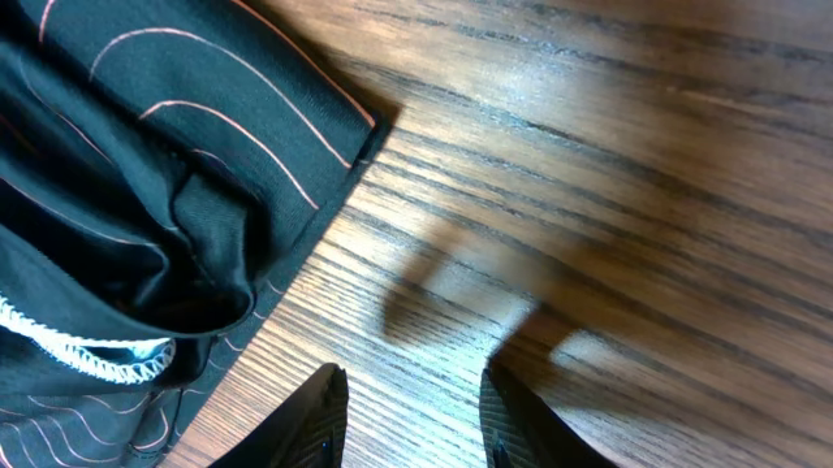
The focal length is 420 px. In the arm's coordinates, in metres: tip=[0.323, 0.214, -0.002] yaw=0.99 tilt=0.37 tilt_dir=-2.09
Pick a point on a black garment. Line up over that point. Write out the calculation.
Black garment: at (189, 144)
Where the gripper would land: (424, 362)
Gap right in the image: about -0.053 m
Gap up in the image: about 0.050 m
Image right, in the arm's axes = (cos(yaw), sin(yaw)) = (cos(0.99), sin(0.99)) = (0.549, 0.836)
Image up, in the arm's axes = (-sin(yaw), cos(yaw)) = (-0.836, 0.549)
Move = gap right * image right + gap up * image up = -0.053 * (0.549, 0.836) + 0.050 * (-0.836, 0.549) = (-0.071, -0.017) m
New position = tip + move = (0.323, 0.214) + (-0.071, -0.017) = (0.252, 0.197) m
Length of the move = sqrt((-0.071)^2 + (-0.017)^2) = 0.073 m
Already lined up (within 0.02 m)? 0.073 >= 0.02, so no
